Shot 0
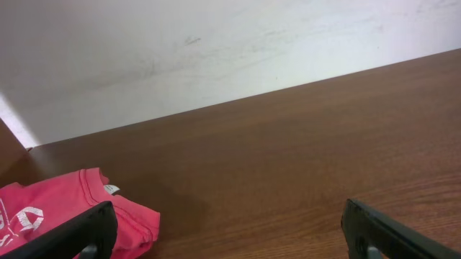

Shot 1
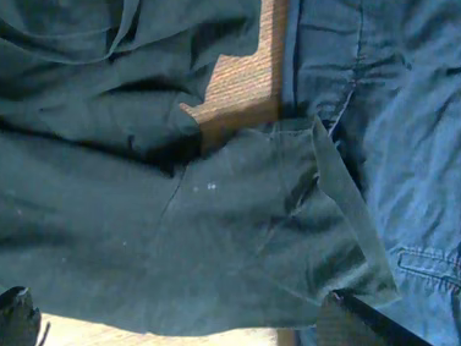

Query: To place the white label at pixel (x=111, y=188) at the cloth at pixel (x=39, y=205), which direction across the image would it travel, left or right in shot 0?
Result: left
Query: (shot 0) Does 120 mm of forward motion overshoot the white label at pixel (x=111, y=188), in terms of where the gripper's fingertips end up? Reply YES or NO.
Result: NO
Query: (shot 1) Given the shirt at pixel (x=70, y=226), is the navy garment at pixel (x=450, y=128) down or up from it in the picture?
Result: up
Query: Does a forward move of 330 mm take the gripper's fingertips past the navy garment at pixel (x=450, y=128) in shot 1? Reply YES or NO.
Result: YES
